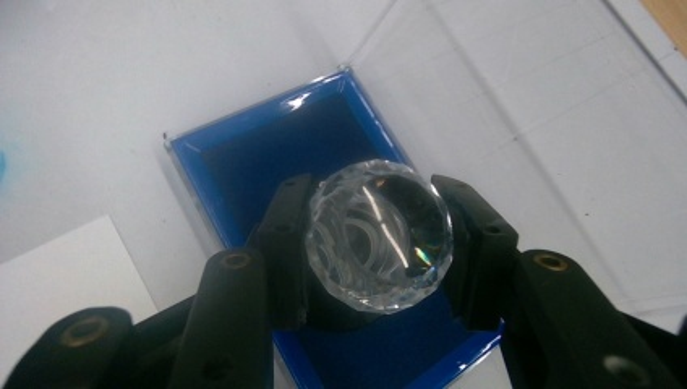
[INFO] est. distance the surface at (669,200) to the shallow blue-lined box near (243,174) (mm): 231
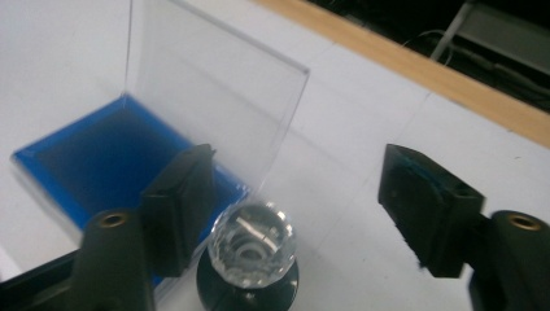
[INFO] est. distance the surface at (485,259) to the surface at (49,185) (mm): 213
